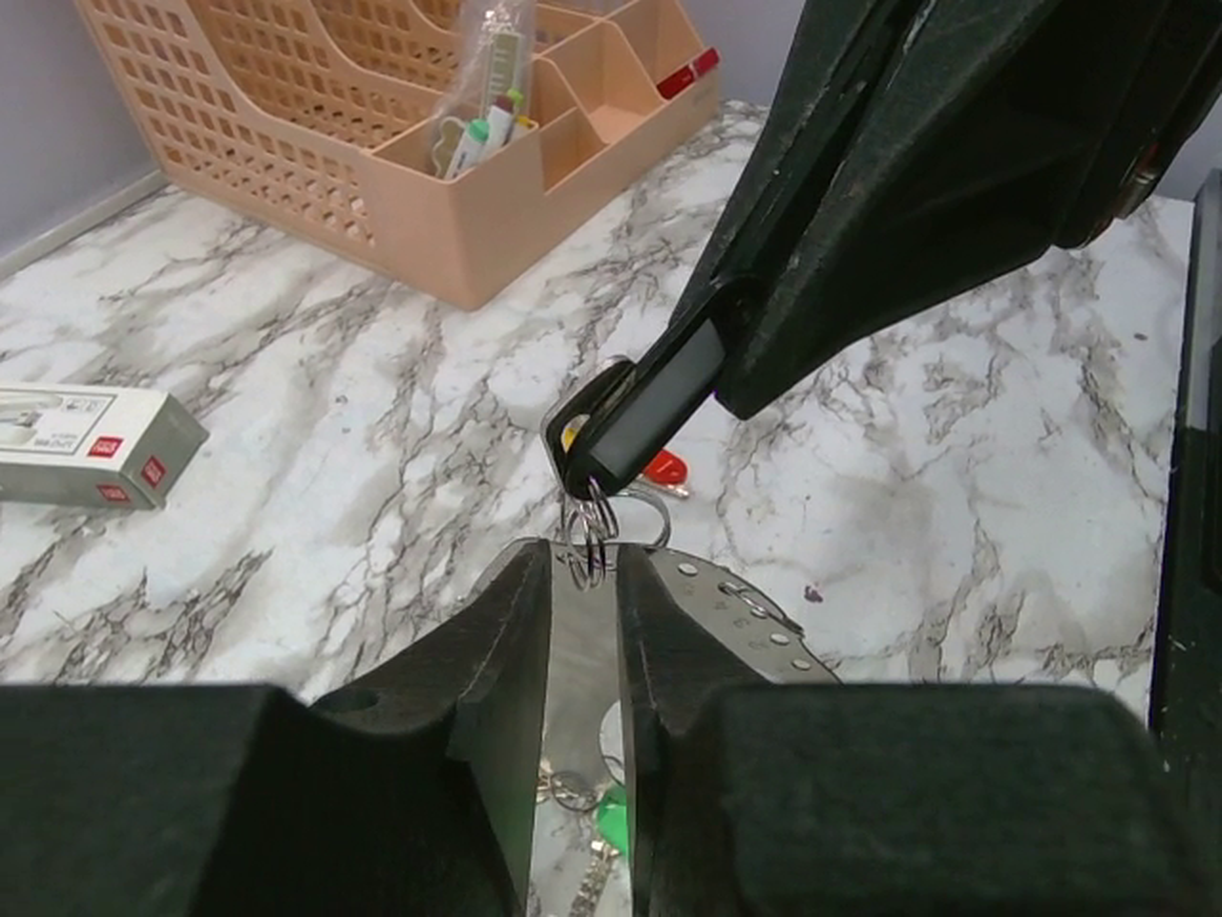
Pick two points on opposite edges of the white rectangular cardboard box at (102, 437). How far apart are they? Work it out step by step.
Actual span ≈ 6.1 cm
Edge pixels: (98, 507), (105, 388)
Span in the image = √((105 - 98)² + (507 - 388)²) = 119 px
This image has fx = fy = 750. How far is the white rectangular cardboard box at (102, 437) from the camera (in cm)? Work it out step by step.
Distance from the camera = focal length × actual span / span in the image = 750 × 6.1 / 119 = 38.4 cm
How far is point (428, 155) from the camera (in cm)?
45.3
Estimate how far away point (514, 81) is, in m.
0.438
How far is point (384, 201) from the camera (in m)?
0.440
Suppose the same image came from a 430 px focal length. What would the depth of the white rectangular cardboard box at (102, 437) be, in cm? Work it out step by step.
Distance from the camera = focal length × actual span / span in the image = 430 × 6.1 / 119 = 22.0 cm
